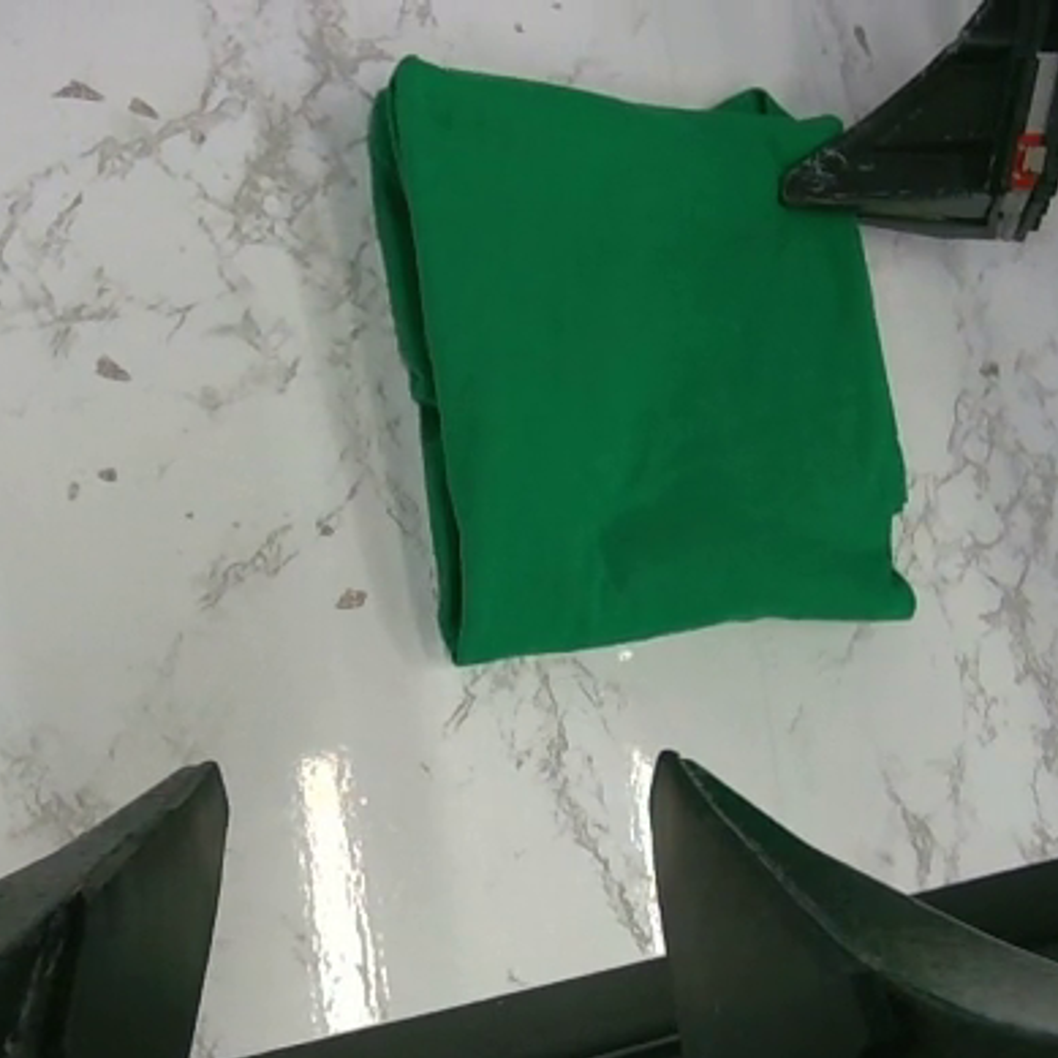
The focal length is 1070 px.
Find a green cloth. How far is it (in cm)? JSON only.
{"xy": [643, 352], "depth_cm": 39.1}
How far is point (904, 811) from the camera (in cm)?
44.6
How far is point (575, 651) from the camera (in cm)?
38.9
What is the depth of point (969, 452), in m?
0.484
